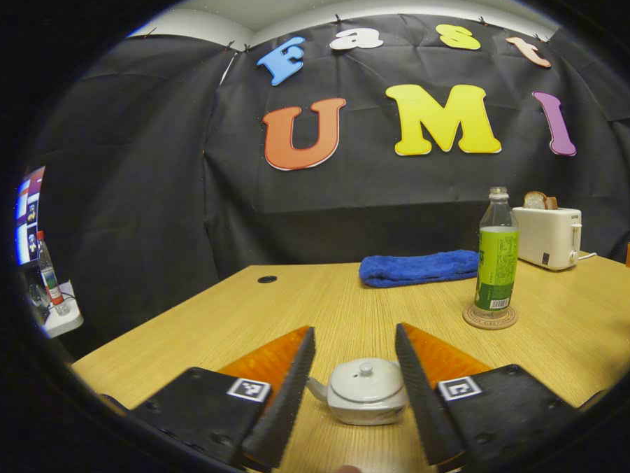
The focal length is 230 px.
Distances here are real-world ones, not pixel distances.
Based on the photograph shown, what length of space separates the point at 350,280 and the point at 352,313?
0.159 meters

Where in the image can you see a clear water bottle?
(497,264)

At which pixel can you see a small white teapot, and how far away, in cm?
[361, 395], 9.1 cm

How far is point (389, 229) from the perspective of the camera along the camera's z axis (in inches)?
23.06

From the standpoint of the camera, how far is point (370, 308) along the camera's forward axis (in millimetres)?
343

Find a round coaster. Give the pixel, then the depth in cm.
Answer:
(490, 318), 21.4 cm

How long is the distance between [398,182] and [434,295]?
361mm

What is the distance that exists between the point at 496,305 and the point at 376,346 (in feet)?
0.560

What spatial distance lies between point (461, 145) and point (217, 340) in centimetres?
74.0

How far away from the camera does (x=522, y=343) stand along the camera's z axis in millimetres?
140

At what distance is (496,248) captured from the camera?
0.199 meters

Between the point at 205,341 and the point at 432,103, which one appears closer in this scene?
the point at 205,341

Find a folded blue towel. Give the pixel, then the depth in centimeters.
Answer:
(417, 268), 44.5 centimeters

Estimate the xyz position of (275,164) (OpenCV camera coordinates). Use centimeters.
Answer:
(-13.8, -26.8, 70.5)

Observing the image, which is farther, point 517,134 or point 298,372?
point 517,134

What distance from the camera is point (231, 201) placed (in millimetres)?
778

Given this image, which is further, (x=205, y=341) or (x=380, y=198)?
(x=380, y=198)

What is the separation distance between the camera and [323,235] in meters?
0.660

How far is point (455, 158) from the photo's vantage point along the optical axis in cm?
48.9

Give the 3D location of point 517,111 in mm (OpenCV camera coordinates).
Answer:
(599, -460, 363)

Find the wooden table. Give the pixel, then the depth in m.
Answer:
(340, 310), 0.351 m

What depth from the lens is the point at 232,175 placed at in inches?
29.49
